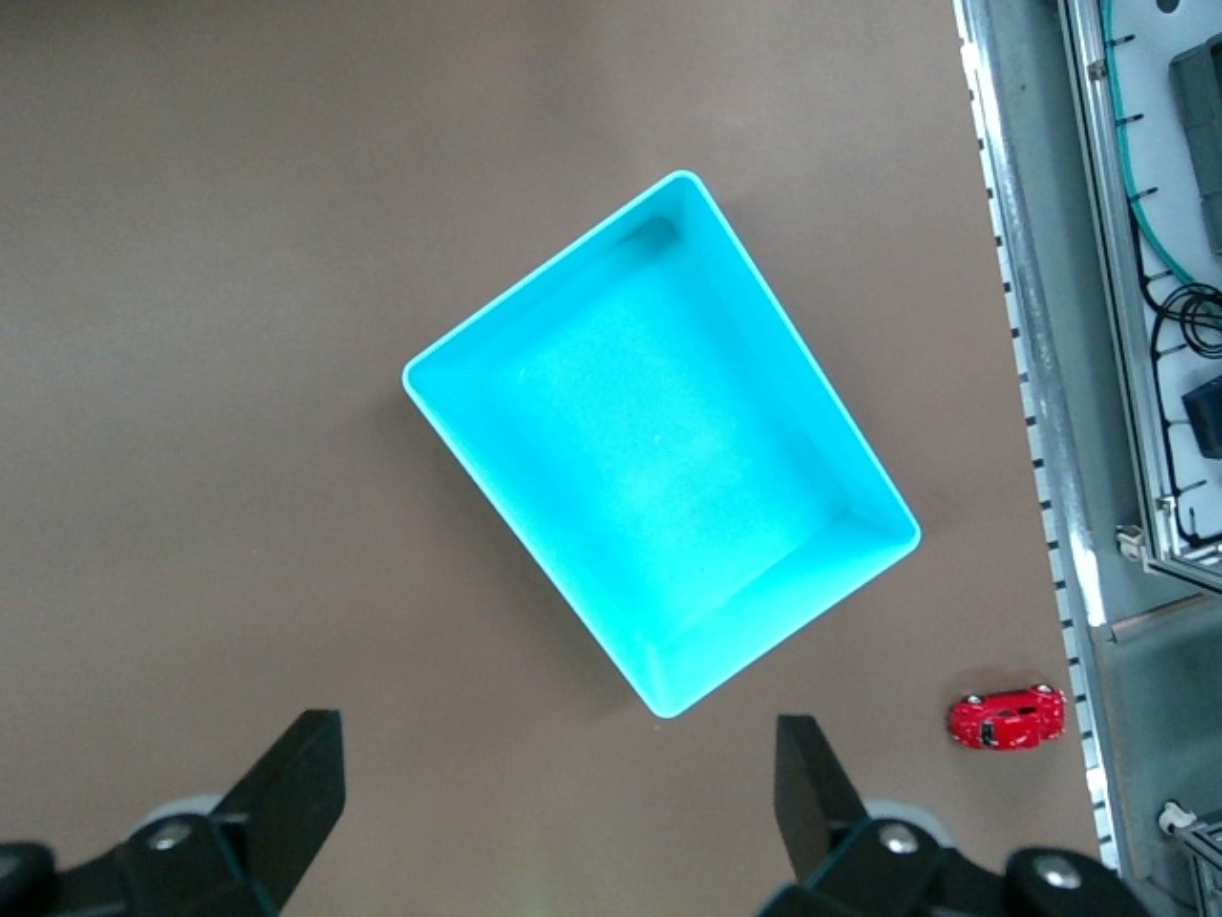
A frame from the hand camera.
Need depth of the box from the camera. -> 62.5 centimetres, roughly.
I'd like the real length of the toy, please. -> Estimated 10.5 centimetres.
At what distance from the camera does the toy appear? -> Roughly 65.9 centimetres from the viewpoint.
